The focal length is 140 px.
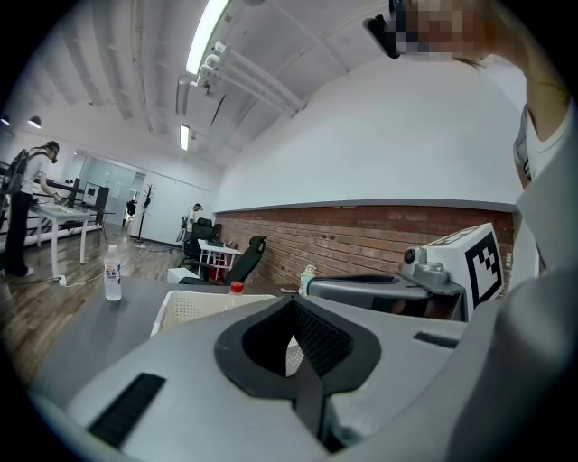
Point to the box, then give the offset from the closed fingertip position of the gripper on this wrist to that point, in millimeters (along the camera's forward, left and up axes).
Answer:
[189, 307], offset (225, 320, -192)

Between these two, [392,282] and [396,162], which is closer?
[392,282]

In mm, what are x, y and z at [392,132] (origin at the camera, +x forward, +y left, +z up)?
(612, -628, 592)

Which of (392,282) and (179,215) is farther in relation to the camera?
(179,215)

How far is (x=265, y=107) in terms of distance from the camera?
6.182ft

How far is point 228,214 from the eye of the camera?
10.336ft

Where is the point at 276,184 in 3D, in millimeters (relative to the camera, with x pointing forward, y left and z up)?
(1450, 138, 486)

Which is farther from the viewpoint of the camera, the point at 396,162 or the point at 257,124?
the point at 257,124

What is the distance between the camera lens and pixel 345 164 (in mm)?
841

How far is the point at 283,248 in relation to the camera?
1.350 meters

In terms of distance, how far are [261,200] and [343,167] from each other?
1.062m

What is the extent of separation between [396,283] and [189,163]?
5612 mm

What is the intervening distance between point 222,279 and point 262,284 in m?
1.502

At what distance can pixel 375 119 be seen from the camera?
0.706 metres

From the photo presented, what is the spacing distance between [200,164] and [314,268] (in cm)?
522.4

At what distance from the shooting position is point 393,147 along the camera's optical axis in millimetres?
607

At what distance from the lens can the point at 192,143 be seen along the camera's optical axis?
3255 mm

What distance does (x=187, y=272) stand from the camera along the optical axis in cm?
180.3

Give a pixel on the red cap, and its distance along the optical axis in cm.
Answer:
(236,288), 30.6 cm
